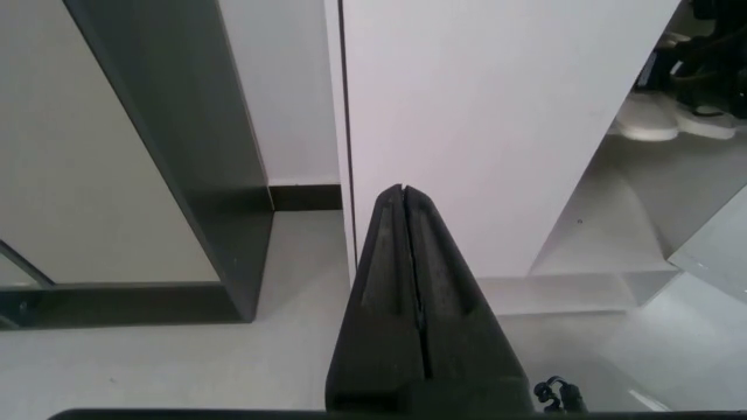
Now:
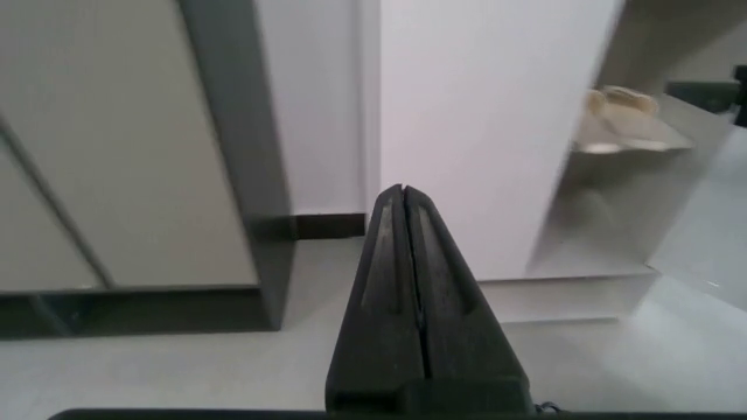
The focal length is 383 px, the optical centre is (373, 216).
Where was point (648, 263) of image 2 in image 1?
[671, 259]
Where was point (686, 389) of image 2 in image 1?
[695, 393]
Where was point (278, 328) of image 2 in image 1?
[251, 318]
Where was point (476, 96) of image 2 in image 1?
[486, 73]
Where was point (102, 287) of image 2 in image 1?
[41, 284]
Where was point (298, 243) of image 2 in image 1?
[275, 215]
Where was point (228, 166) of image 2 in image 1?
[162, 157]
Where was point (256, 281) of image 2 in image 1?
[216, 278]
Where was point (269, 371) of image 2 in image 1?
[241, 368]
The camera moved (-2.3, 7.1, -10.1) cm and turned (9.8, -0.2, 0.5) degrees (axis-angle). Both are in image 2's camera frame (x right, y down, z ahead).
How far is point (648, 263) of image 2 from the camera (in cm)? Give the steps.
Same point in image 1: (671, 259)
Lens distortion: small
Corrected for the turn = (671, 259) rotated by (-9.8, 0.2, -0.5) degrees = (684, 325)
Parallax in y = 325 - 263 = 62 px
Pixels from centre = 325 - 216 = 109 px
Depth = (focal length * move down - pixels from centre * move ahead) / parallax = (383 * 7.1 - 109 * (-10.1)) / 62 = (2719.3 - (-1100.9)) / 62 = 3820.2 / 62 = 61.6 cm
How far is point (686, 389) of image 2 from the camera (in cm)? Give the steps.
Same point in image 1: (695, 393)
Lens distortion: small
Corrected for the turn = (695, 393) rotated by (-9.8, 0.2, -0.5) degrees = (732, 478)
Parallax in y = 478 - 389 = 89 px
Pixels from centre = 478 - 216 = 262 px
Depth = (focal length * move down - pixels from centre * move ahead) / parallax = (383 * 7.1 - 262 * (-10.1)) / 89 = (2719.3 - (-2646.2)) / 89 = 5365.5 / 89 = 60.3 cm
